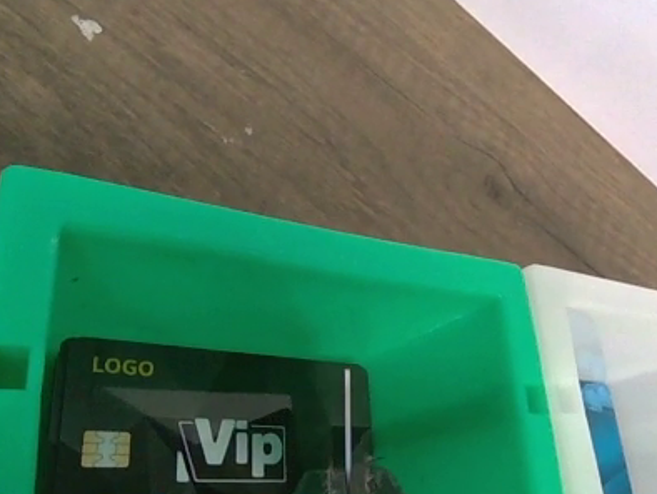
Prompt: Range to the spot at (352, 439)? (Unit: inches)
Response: 7.3 inches.

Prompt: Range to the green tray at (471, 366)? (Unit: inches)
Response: 6.4 inches.

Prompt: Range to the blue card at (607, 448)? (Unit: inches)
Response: 9.6 inches.

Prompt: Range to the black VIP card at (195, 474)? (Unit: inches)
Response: 6.4 inches.

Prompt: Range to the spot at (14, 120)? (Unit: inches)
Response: 7.8 inches.

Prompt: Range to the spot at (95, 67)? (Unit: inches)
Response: 8.7 inches.

